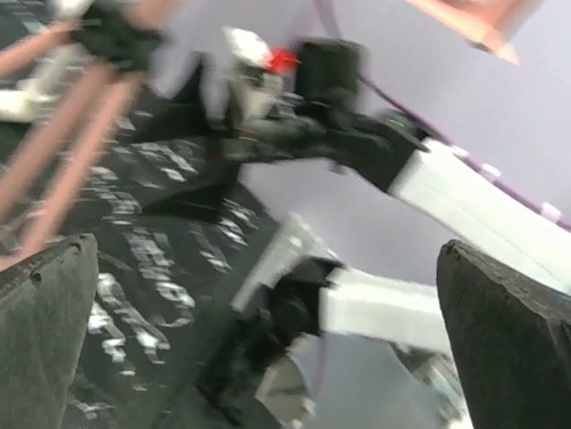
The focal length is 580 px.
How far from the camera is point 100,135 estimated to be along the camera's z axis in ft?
1.127

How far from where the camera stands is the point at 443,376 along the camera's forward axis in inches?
38.85

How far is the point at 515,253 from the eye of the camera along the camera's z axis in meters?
0.518

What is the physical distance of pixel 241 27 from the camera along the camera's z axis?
0.825m

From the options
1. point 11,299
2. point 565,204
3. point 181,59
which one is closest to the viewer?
point 11,299

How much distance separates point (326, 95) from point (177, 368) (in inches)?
12.77

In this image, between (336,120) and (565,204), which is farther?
(565,204)

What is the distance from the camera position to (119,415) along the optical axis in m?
0.541

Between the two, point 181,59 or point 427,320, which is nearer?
point 427,320

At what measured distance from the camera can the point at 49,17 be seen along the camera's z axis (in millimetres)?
778

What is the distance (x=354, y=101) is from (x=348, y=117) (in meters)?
0.022

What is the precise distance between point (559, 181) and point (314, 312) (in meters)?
0.418

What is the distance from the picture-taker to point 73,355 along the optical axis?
135mm

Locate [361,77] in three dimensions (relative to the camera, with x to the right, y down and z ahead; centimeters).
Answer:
(7.3, -13.2, 55.1)

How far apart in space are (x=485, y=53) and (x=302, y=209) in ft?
1.199

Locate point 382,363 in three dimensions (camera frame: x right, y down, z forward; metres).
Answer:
(0.148, 0.225, 0.897)

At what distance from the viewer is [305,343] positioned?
779 mm

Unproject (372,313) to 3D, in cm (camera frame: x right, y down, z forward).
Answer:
(8.8, 10.0, 59.7)

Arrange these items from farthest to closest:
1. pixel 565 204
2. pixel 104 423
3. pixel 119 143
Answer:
pixel 565 204, pixel 119 143, pixel 104 423

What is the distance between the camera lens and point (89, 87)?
328 millimetres

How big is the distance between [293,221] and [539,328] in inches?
33.27

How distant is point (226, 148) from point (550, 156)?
0.505 meters

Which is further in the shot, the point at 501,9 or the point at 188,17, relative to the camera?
the point at 188,17
